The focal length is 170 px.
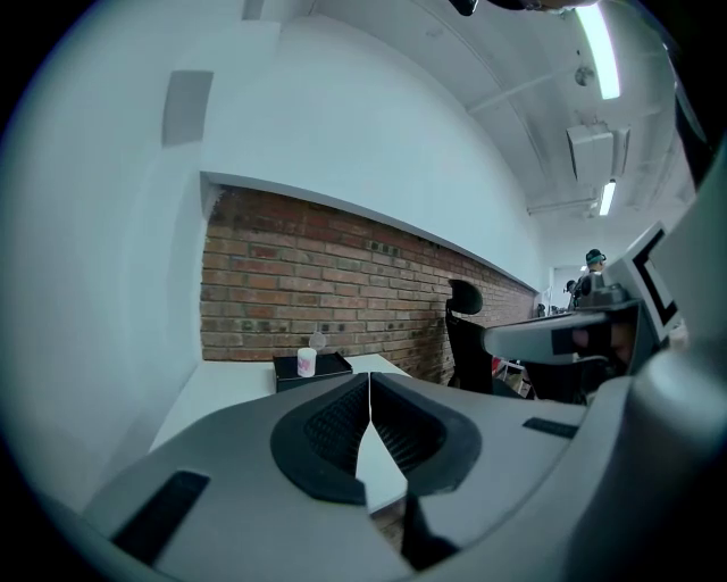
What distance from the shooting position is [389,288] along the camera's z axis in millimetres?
902

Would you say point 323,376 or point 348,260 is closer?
point 323,376

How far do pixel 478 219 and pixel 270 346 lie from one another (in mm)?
1550

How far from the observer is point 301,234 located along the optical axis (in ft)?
2.192

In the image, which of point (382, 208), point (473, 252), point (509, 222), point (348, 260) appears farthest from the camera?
point (509, 222)

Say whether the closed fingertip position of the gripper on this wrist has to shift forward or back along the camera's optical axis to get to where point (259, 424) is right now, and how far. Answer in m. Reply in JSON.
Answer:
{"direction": "back", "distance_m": 0.064}

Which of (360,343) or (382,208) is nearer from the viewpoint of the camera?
(382,208)

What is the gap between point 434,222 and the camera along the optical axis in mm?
850

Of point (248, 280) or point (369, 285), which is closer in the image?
point (248, 280)

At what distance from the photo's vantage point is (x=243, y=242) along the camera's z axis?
1.836 feet

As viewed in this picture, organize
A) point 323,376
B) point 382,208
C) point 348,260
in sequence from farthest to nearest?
point 348,260 → point 382,208 → point 323,376

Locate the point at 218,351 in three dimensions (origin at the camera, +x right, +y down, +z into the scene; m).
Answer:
(-0.560, 0.236, 0.520)

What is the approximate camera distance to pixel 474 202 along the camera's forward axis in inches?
42.78

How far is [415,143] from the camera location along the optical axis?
0.763m

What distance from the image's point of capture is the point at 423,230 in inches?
31.96

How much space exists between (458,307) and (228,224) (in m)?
1.131

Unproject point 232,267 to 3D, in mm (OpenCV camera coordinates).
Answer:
(-493, -84, 544)

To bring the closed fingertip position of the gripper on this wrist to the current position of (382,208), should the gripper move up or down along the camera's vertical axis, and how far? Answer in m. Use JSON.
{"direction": "up", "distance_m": 0.397}

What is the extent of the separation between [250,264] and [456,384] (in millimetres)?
1264

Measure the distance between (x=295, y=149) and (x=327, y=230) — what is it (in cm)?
34.5

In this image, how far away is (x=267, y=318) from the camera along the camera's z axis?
616 mm

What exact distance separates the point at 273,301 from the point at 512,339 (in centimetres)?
70.4

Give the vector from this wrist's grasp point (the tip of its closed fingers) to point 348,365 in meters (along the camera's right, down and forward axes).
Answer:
(-0.065, 0.202, 0.442)

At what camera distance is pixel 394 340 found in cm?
93.4

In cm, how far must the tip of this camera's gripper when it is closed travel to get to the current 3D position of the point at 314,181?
63.8

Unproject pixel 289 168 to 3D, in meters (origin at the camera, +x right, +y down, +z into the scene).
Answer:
(-0.258, -0.414, 0.486)

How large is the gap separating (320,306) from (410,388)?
2.208 feet
